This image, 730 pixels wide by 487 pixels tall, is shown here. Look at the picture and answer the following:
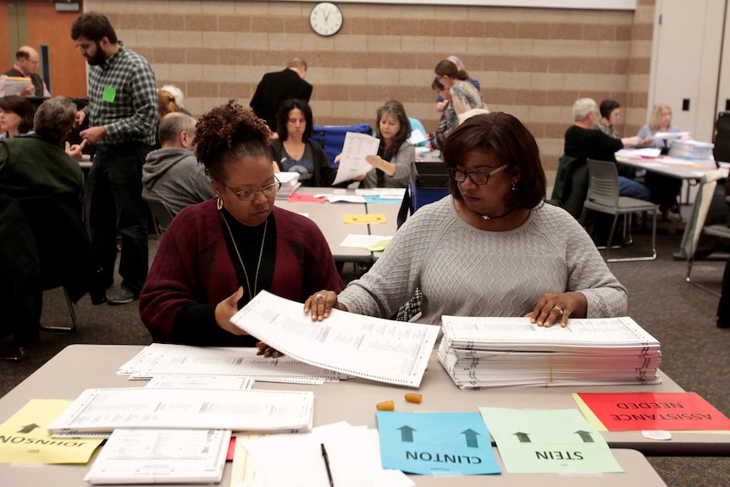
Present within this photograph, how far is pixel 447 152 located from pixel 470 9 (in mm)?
6695

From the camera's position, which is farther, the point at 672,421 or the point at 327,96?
the point at 327,96

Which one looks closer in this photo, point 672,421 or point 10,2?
point 672,421

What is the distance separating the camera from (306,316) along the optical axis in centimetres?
167

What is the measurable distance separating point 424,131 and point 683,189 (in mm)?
3240

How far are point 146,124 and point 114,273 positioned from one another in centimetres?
140

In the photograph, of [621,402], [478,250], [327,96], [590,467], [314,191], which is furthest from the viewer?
[327,96]

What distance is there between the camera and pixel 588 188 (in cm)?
601

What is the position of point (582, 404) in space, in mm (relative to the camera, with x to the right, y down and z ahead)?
(452, 335, 1465)

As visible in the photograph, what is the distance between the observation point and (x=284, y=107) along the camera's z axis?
4.82 metres

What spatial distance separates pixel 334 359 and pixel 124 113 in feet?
10.9

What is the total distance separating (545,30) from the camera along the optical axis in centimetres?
809

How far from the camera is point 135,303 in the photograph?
4.52 m

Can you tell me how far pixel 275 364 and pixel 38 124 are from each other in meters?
2.81

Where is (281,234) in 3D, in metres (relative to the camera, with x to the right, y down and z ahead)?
(-0.24, -0.03, 2.01)

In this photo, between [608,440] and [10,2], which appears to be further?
[10,2]

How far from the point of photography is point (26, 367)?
138 inches

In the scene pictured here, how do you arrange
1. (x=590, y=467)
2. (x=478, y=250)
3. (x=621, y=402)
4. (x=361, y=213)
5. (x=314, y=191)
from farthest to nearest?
(x=314, y=191) > (x=361, y=213) > (x=478, y=250) > (x=621, y=402) > (x=590, y=467)

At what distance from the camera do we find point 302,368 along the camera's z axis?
5.25 ft

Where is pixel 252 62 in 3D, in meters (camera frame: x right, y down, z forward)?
(-1.29, -2.08, 8.09)

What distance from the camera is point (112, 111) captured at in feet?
14.3

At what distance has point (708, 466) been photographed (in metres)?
2.66

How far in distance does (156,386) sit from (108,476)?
1.09ft
